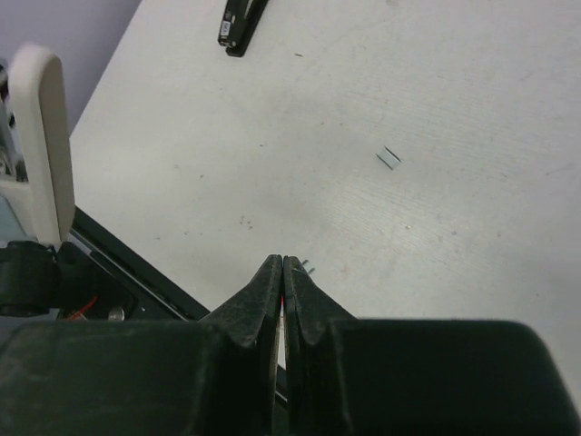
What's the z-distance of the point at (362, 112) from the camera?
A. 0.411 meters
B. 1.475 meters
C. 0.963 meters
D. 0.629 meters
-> A
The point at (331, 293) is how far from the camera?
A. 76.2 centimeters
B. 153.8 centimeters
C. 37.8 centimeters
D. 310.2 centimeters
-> C
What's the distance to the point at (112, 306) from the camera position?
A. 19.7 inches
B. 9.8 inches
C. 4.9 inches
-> A
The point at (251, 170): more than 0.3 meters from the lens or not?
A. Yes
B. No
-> A
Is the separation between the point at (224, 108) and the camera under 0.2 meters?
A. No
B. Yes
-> A
